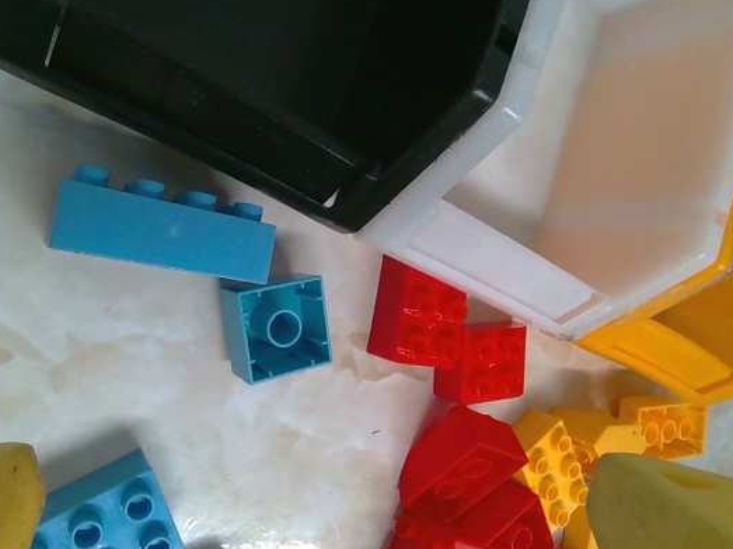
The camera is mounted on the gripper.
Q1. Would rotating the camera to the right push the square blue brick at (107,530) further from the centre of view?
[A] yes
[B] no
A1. A

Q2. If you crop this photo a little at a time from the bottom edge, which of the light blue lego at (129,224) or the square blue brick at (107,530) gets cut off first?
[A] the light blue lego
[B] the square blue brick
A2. B

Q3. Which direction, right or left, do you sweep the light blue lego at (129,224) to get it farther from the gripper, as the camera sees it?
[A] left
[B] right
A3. A

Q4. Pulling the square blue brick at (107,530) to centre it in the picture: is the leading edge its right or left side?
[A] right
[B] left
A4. A

